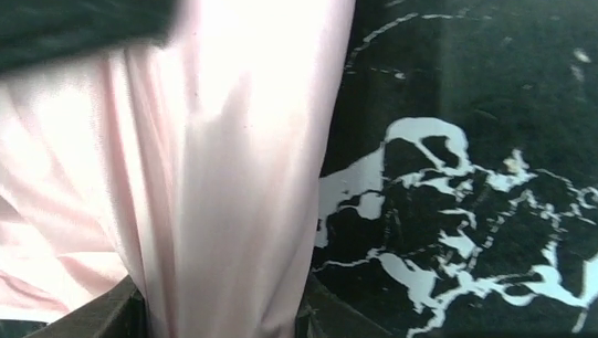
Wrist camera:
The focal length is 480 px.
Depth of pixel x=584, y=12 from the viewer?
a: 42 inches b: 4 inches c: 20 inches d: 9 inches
b: 4 inches

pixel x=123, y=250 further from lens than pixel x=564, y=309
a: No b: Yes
a: No

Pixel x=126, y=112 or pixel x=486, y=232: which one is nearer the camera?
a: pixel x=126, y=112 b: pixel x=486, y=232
a: pixel x=126, y=112

